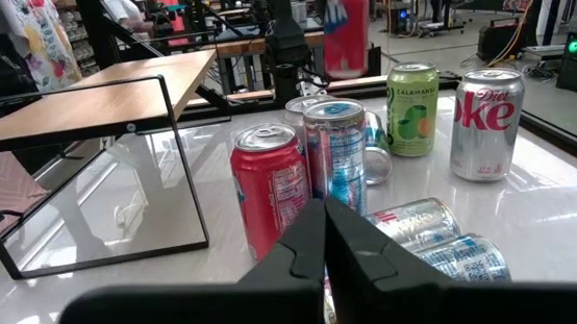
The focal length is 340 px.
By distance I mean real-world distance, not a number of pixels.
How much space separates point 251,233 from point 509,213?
26.7 cm

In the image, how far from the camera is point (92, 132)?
0.964 feet

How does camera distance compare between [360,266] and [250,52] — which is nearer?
[360,266]

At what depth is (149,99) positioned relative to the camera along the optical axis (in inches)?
13.54

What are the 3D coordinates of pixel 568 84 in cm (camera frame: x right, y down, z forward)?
(248.8, -68.5, 296.4)

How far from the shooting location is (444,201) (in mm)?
379

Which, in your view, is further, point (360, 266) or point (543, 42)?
point (543, 42)

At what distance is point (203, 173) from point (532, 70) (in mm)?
3740

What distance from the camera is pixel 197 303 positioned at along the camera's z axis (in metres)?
0.035

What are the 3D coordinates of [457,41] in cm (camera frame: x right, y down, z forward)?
(162.9, -116.2, 322.7)

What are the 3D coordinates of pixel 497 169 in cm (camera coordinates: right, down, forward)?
(23.9, 0.9, 38.2)

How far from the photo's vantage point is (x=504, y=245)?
308mm

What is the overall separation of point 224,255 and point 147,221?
0.137 metres

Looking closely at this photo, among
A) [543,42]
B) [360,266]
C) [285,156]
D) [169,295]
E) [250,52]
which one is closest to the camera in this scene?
[169,295]

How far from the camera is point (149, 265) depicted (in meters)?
0.348

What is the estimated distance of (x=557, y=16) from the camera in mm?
2647

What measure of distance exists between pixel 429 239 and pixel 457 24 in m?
3.934

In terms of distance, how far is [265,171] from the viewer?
263mm

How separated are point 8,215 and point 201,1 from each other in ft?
4.093

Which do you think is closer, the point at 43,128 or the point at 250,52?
the point at 43,128

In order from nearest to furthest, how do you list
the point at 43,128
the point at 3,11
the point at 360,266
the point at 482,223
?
the point at 360,266, the point at 43,128, the point at 482,223, the point at 3,11

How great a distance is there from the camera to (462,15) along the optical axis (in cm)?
358.9
